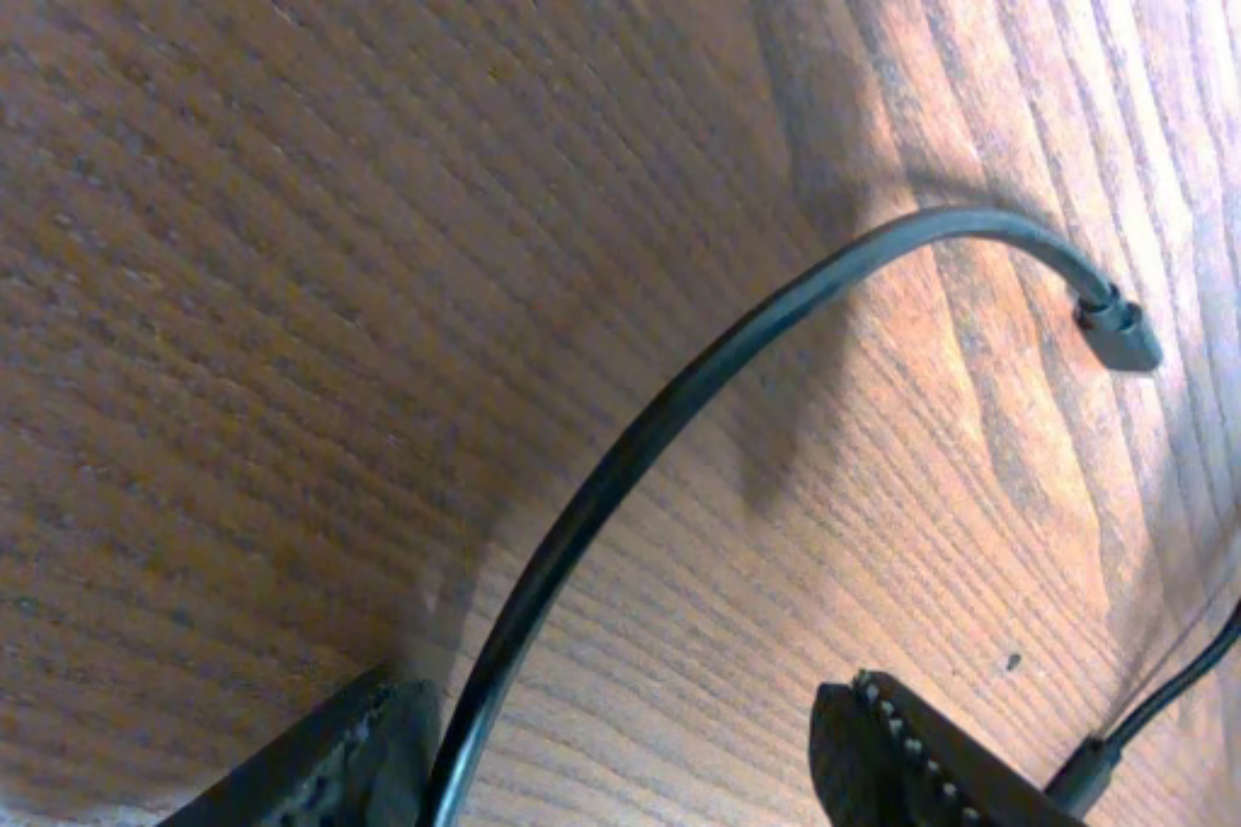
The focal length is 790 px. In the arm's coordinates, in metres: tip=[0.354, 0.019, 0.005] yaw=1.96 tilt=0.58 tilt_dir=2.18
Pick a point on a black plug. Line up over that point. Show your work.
Black plug: at (1118, 335)
Spot straight below the gripper: (557, 652)
Error right in the picture ≈ 0.124 m
Error up in the picture ≈ 0.033 m
Picture right, in the arm's axes = (cos(yaw), sin(yaw)) = (cos(1.96), sin(1.96)) = (-0.379, 0.925)
Picture up, in the arm's axes = (-sin(yaw), cos(yaw)) = (-0.925, -0.379)
Move = error right * picture right + error up * picture up = 0.124 * (-0.379, 0.925) + 0.033 * (-0.925, -0.379) = (-0.078, 0.102) m
Goal = tip + move = (0.354, 0.019) + (-0.078, 0.102) = (0.276, 0.121) m
Length of the move = sqrt((-0.078)^2 + 0.102^2) = 0.128 m
Lined up before the move (within 0.02 m)? 0.128 >= 0.02, so no
